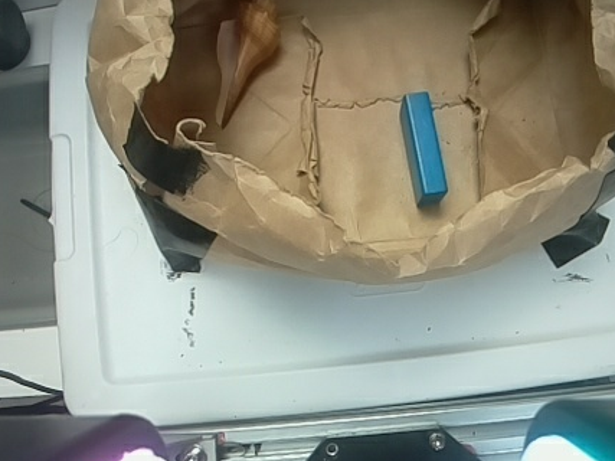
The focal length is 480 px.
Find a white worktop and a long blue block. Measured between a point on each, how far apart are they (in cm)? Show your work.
White worktop: pixel (369, 336), depth ≈ 28.6 cm
Long blue block: pixel (425, 144), depth ≈ 27.5 cm
Offset across the image ≈ 11.7 cm
Depth offset = 28.6 − 27.5 = 1.1 cm
Distance = √(offset across the image² + depth offset²) = √(11.7² + 1.1²) = 11.8 cm
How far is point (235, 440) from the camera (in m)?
0.283
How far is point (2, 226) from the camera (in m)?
0.317
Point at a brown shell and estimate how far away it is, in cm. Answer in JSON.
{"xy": [242, 46], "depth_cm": 28.5}
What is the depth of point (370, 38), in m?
0.304
